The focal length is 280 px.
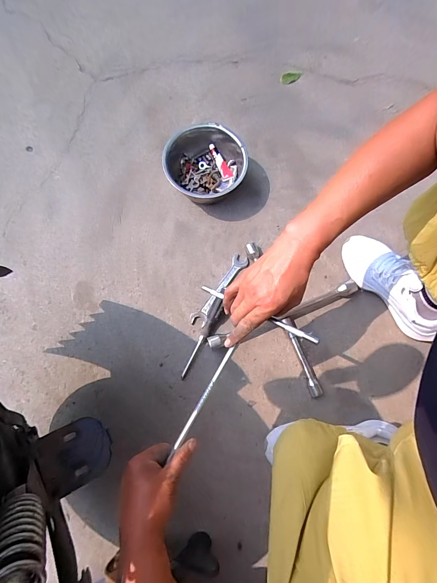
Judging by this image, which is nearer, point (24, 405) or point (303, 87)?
point (24, 405)

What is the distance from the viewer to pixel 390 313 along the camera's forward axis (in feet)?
2.002

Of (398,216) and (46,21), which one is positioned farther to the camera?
(46,21)

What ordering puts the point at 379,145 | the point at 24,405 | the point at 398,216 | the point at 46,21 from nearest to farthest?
the point at 379,145
the point at 24,405
the point at 398,216
the point at 46,21

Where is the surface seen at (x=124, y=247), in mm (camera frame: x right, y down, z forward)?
(-212, -98, 635)

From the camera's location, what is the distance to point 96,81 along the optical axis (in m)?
0.703

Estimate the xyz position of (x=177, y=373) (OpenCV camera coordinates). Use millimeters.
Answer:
(-85, 169, 584)

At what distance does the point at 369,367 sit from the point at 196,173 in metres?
0.563

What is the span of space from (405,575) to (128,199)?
708mm

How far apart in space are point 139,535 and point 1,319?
1.716 ft

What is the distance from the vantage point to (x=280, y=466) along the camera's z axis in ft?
1.125

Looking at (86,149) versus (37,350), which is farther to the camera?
(86,149)

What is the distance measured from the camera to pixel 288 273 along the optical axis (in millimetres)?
348

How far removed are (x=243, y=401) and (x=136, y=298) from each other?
313 millimetres

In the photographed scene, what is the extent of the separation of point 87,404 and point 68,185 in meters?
0.488

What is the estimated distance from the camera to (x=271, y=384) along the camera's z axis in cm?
58.5

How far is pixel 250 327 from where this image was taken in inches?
14.38

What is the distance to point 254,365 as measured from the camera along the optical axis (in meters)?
0.589

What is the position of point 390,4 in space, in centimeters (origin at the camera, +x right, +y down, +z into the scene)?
(48.3, -80.6, 79.3)

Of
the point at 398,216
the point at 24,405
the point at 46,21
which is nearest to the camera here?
the point at 24,405

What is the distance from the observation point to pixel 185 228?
65.3 centimetres

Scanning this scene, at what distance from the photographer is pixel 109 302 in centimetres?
61.2

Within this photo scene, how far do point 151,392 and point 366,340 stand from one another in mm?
464
